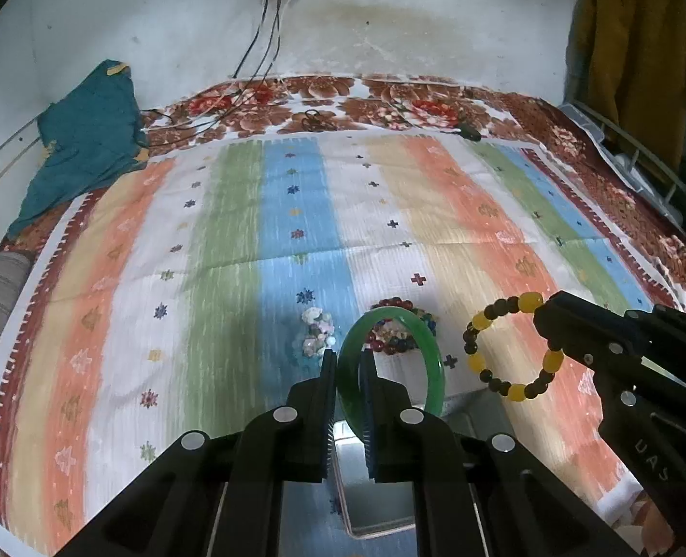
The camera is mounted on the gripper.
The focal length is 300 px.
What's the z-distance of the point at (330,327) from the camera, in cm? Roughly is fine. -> Approx. 32cm.
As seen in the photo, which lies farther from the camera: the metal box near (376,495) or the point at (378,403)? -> The metal box near (376,495).
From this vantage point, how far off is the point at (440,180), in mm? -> Approx. 539mm.
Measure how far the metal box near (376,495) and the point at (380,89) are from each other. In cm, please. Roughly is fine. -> Approx. 96cm.
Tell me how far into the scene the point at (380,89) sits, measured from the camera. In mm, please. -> Approx. 778mm.
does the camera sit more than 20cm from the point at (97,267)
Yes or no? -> Yes.
